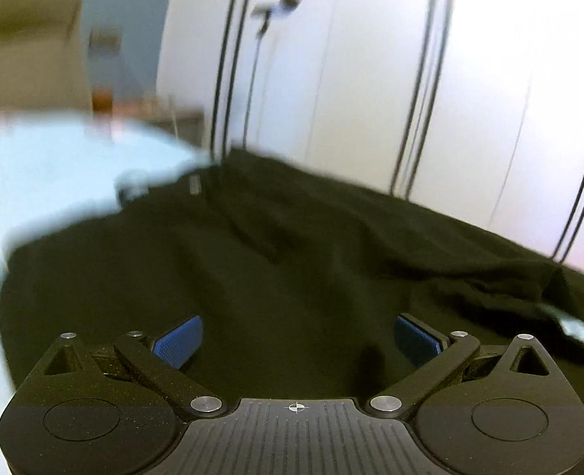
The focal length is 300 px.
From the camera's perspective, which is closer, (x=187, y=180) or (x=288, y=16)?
(x=187, y=180)

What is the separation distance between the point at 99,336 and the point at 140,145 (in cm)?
54.4

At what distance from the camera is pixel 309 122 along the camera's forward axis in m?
1.183

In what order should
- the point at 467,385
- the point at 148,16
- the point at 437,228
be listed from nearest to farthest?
the point at 467,385 → the point at 437,228 → the point at 148,16

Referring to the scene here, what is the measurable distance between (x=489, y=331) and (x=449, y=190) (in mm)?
1037

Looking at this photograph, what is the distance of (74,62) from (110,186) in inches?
29.70

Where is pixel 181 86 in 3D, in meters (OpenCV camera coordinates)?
(-0.540, -0.736, 1.287)

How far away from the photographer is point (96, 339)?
13.6 cm

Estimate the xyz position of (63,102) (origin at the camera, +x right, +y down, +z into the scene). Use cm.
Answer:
(-71.1, -42.1, 67.9)

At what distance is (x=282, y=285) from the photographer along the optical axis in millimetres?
228

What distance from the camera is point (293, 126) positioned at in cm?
121.0

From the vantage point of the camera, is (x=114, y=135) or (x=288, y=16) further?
(x=288, y=16)

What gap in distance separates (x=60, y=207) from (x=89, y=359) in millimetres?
348

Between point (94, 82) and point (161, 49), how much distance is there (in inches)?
17.28

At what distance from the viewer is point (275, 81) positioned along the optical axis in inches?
45.40

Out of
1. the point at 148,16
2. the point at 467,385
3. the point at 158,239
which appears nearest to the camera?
the point at 467,385

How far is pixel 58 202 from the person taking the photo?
1.047 feet

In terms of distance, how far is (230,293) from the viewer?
7.81 inches

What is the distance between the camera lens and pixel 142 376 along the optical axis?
0.070 metres

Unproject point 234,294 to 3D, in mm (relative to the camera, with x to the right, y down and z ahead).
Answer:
(-39, 38, 199)

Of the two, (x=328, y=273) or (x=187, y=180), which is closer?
(x=328, y=273)

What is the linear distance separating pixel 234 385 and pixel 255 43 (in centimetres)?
132.5

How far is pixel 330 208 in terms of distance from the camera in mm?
314
